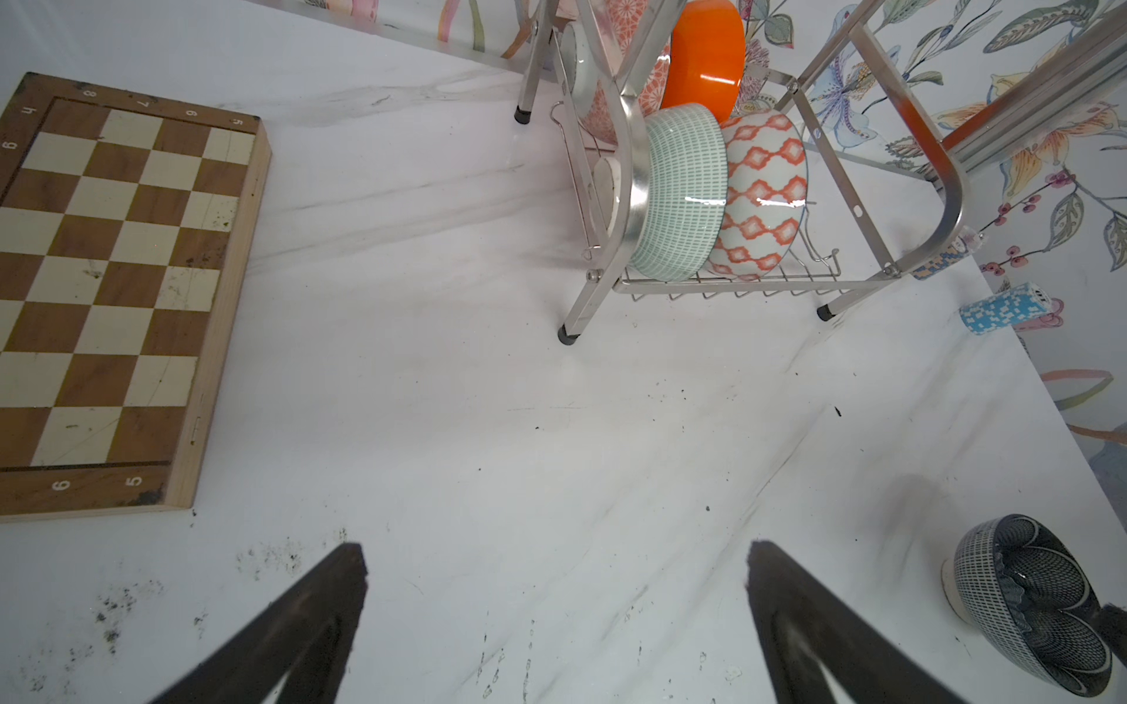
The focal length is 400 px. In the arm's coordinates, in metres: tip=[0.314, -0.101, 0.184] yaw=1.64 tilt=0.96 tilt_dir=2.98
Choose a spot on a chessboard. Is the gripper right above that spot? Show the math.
Chessboard: at (131, 174)
Where the gripper would land: (472, 555)
Gap right in the image ≈ -0.224 m
Gap up in the image ≈ 0.192 m
Image right, in the arm's axes = (cos(yaw), sin(yaw)) = (cos(1.64), sin(1.64)) = (-0.069, 0.998)
Image up, in the arm's axes = (-sin(yaw), cos(yaw)) = (-0.998, -0.069)
Move = gap right × image right + gap up × image up = -0.224 × (-0.069, 0.998) + 0.192 × (-0.998, -0.069) = (-0.176, -0.237) m
Target = tip + move = (0.314, -0.101) + (-0.176, -0.237) = (0.138, -0.338) m
Length of the move = √((-0.176)² + (-0.237)²) = 0.295 m
Lined up (within 0.02 m)? 0.295 ≥ 0.02, so no
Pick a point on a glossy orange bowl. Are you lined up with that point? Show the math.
Glossy orange bowl: at (706, 54)
Where the gripper would land: (472, 555)
Gap right in the image ≈ 0.126 m
Gap up in the image ≈ 0.312 m
Image right, in the arm's axes = (cos(yaw), sin(yaw)) = (cos(1.64), sin(1.64)) = (-0.069, 0.998)
Image up, in the arm's axes = (-sin(yaw), cos(yaw)) = (-0.998, -0.069)
Move = gap right × image right + gap up × image up = 0.126 × (-0.069, 0.998) + 0.312 × (-0.998, -0.069) = (-0.320, 0.104) m
Target = tip + move = (0.314, -0.101) + (-0.320, 0.104) = (-0.006, 0.003) m
Length of the move = √((-0.320)² + 0.104²) = 0.336 m
Lined up (within 0.02 m)? 0.336 ≥ 0.02, so no
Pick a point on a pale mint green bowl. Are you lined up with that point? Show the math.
Pale mint green bowl: at (687, 140)
Where the gripper would land: (472, 555)
Gap right in the image ≈ 0.088 m
Gap up in the image ≈ 0.206 m
Image right, in the arm's axes = (cos(yaw), sin(yaw)) = (cos(1.64), sin(1.64)) = (-0.069, 0.998)
Image up, in the arm's axes = (-sin(yaw), cos(yaw)) = (-0.998, -0.069)
Move = gap right × image right + gap up × image up = 0.088 × (-0.069, 0.998) + 0.206 × (-0.998, -0.069) = (-0.212, 0.074) m
Target = tip + move = (0.314, -0.101) + (-0.212, 0.074) = (0.102, -0.027) m
Length of the move = √((-0.212)² + 0.074²) = 0.225 m
Lined up (within 0.02 m)? 0.225 ≥ 0.02, so no
